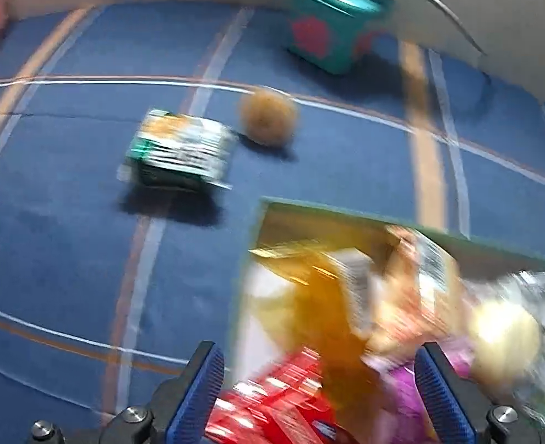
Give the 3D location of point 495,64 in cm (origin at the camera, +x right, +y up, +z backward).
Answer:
(29.0, 22.5, -35.2)

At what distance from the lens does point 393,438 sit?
124 millimetres

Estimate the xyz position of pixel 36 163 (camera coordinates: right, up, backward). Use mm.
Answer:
(-208, 56, -241)

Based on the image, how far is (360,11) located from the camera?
0.241 m

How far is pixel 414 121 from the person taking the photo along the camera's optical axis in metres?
0.296

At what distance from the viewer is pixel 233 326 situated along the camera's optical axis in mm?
184

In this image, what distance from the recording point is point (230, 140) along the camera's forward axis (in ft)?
0.855

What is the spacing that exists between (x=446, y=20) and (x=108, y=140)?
15.40 inches

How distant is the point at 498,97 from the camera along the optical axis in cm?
34.5

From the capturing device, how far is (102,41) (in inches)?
12.28

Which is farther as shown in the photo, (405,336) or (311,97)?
(311,97)

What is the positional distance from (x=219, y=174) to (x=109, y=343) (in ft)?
0.433

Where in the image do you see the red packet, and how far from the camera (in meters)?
(274, 424), 0.139 meters

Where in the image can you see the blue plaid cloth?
(43, 267)

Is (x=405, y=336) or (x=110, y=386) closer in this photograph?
(x=405, y=336)

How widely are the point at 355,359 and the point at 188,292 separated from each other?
112 mm

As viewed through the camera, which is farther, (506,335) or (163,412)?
(506,335)

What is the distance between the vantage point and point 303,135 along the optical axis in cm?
27.0

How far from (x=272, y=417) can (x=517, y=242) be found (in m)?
0.262

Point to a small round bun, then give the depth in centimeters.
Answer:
(269,119), 24.6 centimeters
